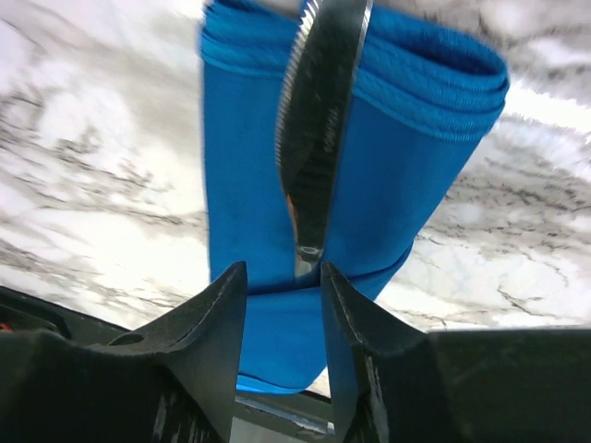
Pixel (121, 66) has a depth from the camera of 13.9 centimeters.
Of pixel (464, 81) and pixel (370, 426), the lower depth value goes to pixel (370, 426).
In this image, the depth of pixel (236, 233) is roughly 17.0 centimeters.
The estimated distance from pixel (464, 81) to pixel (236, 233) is 11.4 centimeters.
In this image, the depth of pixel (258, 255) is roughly 17.9 centimeters.
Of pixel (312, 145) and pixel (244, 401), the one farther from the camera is pixel (244, 401).
